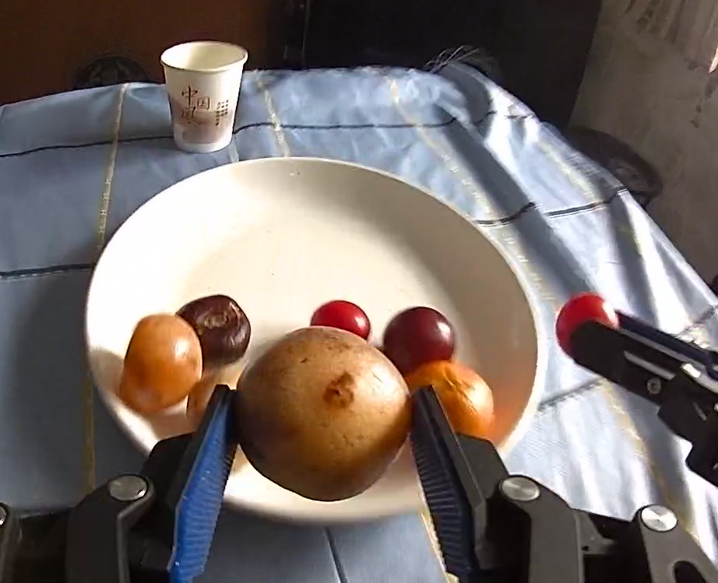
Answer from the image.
How far is the surface at <104, 289> from where the picture was taken in inches? Round it.

around 9 inches

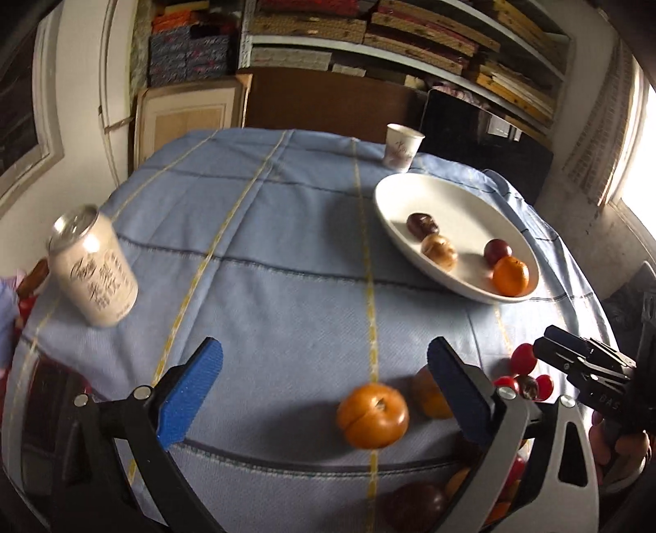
How far is the surface at <259, 311> from where the picture was taken in inches? Round it.

around 8 inches

